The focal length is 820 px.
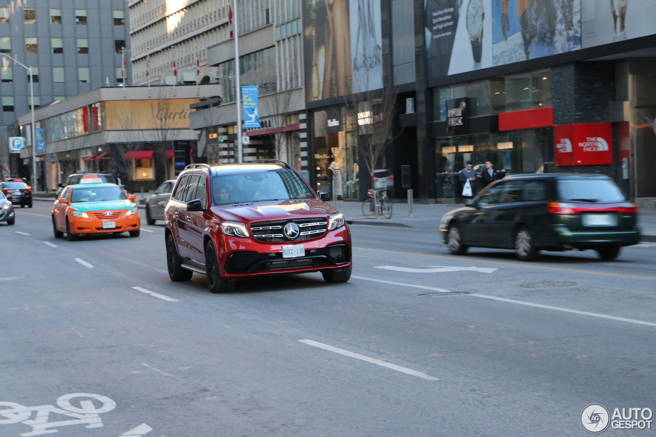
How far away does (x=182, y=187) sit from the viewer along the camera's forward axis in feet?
45.0

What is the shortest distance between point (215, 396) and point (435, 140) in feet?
105

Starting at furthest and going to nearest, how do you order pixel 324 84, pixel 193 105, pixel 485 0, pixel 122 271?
pixel 193 105 → pixel 324 84 → pixel 485 0 → pixel 122 271

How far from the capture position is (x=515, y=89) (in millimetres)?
31344

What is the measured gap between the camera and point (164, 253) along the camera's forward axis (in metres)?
19.0

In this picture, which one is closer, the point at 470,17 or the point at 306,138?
the point at 470,17

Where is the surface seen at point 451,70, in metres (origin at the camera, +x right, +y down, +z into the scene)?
(5.26, -6.30, 35.00)

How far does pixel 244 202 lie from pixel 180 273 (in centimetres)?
202

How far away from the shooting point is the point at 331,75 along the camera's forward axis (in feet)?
145

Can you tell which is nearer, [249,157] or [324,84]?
[324,84]

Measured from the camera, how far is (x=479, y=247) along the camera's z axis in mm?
16953

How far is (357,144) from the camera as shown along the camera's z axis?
132 ft

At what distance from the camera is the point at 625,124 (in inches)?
1096

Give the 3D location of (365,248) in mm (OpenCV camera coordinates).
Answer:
(857, 688, 18656)

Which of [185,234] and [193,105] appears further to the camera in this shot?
[193,105]

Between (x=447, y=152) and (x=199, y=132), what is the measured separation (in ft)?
134

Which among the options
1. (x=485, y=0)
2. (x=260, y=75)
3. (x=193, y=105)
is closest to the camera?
(x=485, y=0)

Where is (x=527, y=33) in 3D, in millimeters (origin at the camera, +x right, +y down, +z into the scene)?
(7320, -6820, 30156)

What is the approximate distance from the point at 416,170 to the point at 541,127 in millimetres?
10704

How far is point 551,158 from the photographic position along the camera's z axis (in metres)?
29.8

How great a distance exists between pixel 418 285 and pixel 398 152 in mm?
28471

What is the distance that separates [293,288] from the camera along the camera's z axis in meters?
11.8

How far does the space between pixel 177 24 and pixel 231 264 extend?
72404mm
